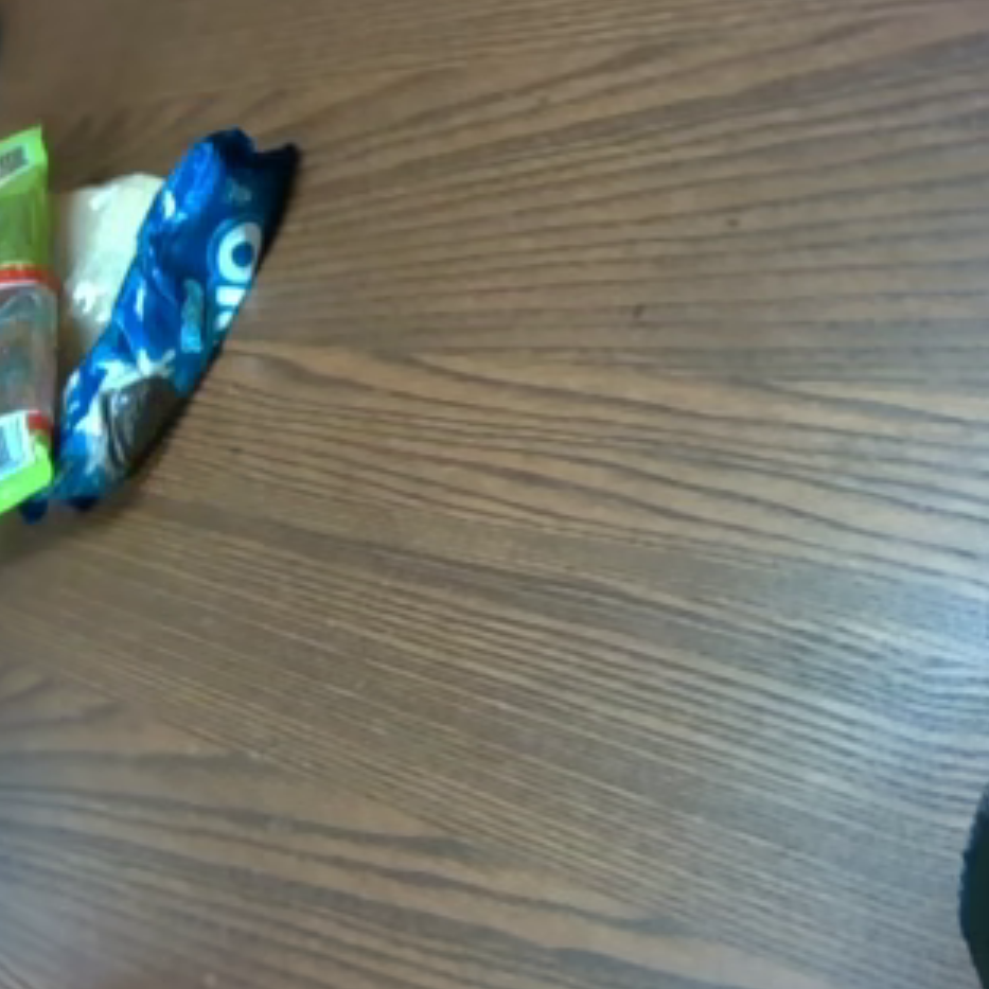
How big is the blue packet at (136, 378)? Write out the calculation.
True span ~ 17.5 cm
Edge pixels: (74, 507), (251, 141)
Span in pixels = sqrt((251 - 74)**2 + (507 - 141)**2) = 407 px
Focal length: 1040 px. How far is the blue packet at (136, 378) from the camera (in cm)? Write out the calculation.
Depth = focal length * true span / span in pixels = 1040 * 17.5 / 407 = 44.7 cm
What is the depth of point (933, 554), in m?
0.283
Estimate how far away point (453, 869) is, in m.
0.341
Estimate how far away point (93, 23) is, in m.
0.573
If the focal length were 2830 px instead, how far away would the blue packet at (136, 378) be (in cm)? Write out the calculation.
Depth = focal length * true span / span in pixels = 2830 * 17.5 / 407 = 121.7 cm
